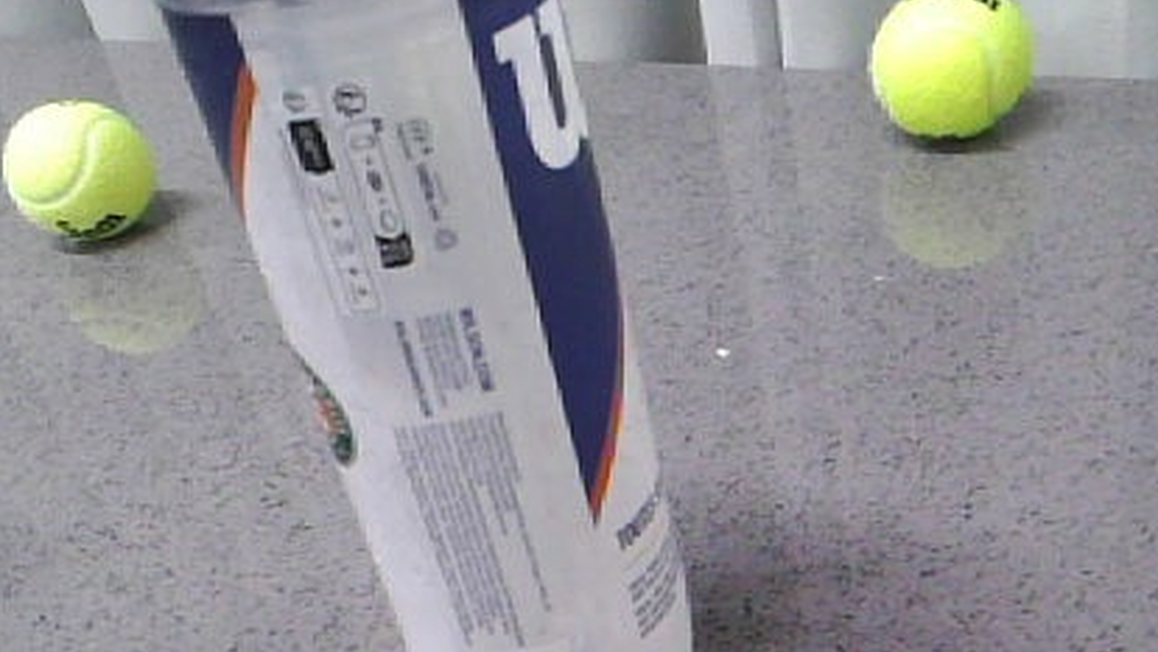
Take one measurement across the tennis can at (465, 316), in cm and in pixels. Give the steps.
True span ≈ 6.6 cm
Opposite edges: (311, 377), (613, 259)
Apparent span = √((613 − 311)² + (377 − 259)²) = 324 px
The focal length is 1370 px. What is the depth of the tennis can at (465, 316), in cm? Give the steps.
Distance = focal length × true span ÷ apparent span = 1370 × 6.6 ÷ 324 = 27.9 cm
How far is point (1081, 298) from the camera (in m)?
0.500
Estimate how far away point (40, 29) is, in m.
0.999
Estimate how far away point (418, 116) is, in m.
0.243
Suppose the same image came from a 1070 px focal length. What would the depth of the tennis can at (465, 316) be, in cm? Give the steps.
Distance = focal length × true span ÷ apparent span = 1070 × 6.6 ÷ 324 = 21.8 cm
